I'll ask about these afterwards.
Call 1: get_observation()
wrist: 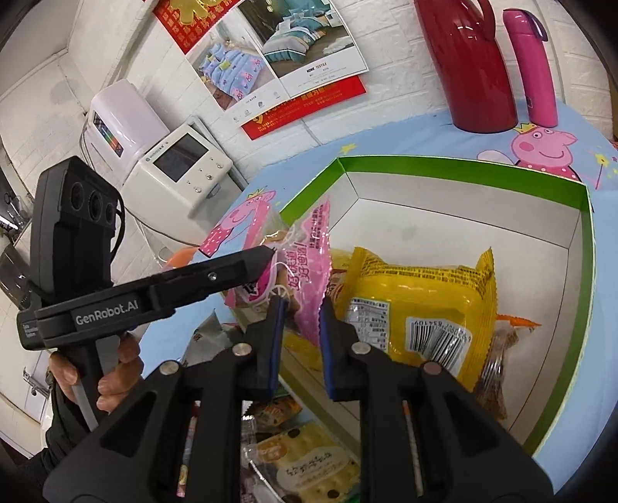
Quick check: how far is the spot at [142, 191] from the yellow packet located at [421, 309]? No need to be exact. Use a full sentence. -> The yellow packet located at [421, 309] lies at a distance from the spot at [142, 191] of about 78 centimetres.
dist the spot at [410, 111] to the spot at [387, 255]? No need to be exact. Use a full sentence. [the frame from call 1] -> As the crow flies, the spot at [410, 111] to the spot at [387, 255] is 38 centimetres.
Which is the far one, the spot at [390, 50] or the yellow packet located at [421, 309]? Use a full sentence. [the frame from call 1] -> Of the spot at [390, 50] and the yellow packet located at [421, 309], the camera is farther from the spot at [390, 50].
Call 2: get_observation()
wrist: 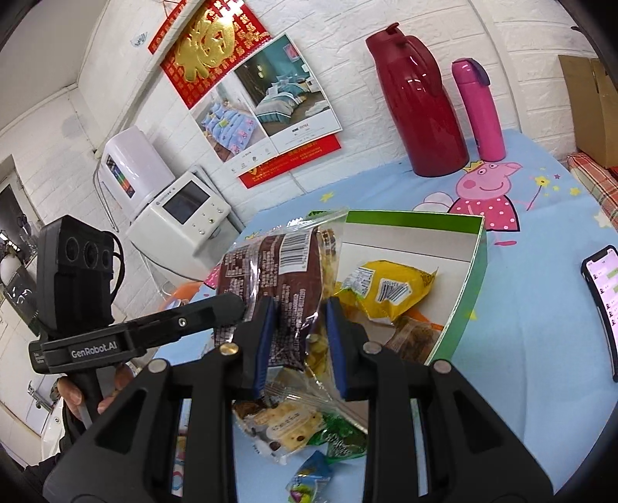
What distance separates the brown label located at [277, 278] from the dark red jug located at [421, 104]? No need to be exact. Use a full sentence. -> The brown label located at [277, 278] and the dark red jug located at [421, 104] are 40 centimetres apart.
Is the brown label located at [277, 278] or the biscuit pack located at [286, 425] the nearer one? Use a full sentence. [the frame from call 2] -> Between the brown label located at [277, 278] and the biscuit pack located at [286, 425], the lens is nearest to the brown label.
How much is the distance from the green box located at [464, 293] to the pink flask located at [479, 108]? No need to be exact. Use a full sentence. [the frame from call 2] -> The green box located at [464, 293] and the pink flask located at [479, 108] are 36 centimetres apart.
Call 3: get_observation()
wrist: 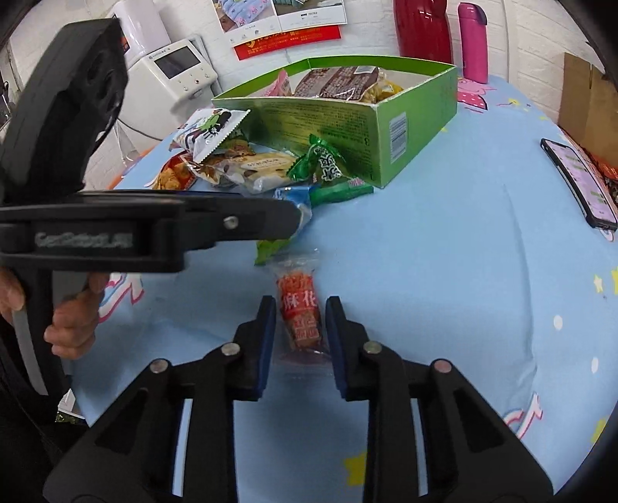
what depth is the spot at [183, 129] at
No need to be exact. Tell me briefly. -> The camera depth at the spot at [183, 129] is 23 centimetres.
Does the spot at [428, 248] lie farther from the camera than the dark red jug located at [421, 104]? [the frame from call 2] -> no
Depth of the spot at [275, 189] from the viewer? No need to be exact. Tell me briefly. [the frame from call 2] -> The camera depth at the spot at [275, 189] is 74 centimetres.
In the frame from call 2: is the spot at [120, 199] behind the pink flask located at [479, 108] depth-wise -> yes
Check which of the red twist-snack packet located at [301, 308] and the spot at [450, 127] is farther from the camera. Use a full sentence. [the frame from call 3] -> Of the red twist-snack packet located at [301, 308] and the spot at [450, 127], the one with the larger depth is the spot at [450, 127].
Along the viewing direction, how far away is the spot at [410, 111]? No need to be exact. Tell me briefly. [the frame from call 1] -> The camera depth at the spot at [410, 111] is 41 centimetres.
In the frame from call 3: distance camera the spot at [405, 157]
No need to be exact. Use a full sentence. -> The distance from the camera to the spot at [405, 157] is 18 centimetres.
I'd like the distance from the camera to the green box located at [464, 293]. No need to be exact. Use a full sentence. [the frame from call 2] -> Seen from the camera, the green box located at [464, 293] lies at a depth of 14 centimetres.
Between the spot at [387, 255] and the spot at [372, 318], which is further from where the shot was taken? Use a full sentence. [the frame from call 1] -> Of the spot at [372, 318] and the spot at [387, 255], the one farther from the camera is the spot at [387, 255].
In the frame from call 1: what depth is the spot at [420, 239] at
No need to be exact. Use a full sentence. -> The z-distance from the camera to the spot at [420, 239] is 21 centimetres.
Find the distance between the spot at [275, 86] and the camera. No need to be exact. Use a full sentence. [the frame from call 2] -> The spot at [275, 86] has a depth from the camera of 50 centimetres.
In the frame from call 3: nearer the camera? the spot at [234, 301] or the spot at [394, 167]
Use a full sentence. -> When the spot at [234, 301] and the spot at [394, 167] are compared by distance to the camera, the closer is the spot at [234, 301].
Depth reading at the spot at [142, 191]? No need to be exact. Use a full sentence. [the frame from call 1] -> The estimated depth of the spot at [142, 191] from the camera is 62 centimetres.
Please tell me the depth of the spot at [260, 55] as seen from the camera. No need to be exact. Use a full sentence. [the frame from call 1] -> The picture puts the spot at [260, 55] at a depth of 41 centimetres.
